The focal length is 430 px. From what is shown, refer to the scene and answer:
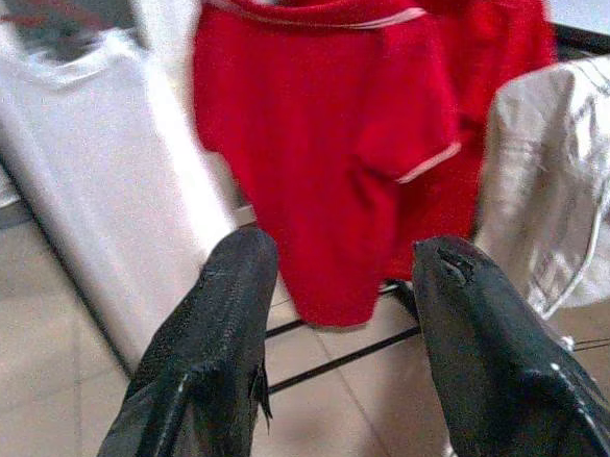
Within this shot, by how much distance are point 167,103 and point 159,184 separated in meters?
0.122

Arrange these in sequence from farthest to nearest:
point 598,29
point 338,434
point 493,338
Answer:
point 338,434 > point 598,29 > point 493,338

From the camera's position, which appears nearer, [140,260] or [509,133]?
[509,133]

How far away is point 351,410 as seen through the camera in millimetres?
883

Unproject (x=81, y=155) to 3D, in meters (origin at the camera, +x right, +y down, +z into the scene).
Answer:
(-0.296, -0.097, 0.564)

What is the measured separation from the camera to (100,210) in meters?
0.616

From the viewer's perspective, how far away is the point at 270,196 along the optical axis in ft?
2.622

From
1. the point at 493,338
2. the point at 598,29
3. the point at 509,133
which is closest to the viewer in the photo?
the point at 493,338

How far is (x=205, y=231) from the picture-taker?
578 mm

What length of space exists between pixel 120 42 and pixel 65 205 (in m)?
0.263

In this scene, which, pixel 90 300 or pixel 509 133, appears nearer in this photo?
pixel 509 133

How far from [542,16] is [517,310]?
0.618 m

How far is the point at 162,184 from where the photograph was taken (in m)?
0.547

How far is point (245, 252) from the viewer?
8.5 centimetres

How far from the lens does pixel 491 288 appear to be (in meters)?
0.071

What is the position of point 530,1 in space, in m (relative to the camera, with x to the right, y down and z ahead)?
(0.288, -0.291, 0.531)

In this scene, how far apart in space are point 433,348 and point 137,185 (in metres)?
0.543

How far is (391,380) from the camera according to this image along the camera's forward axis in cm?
91.7

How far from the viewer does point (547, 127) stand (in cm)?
37.8

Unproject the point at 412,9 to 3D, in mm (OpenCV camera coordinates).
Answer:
(134, -274, 522)

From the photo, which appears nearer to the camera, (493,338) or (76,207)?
(493,338)

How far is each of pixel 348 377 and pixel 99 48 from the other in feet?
2.539
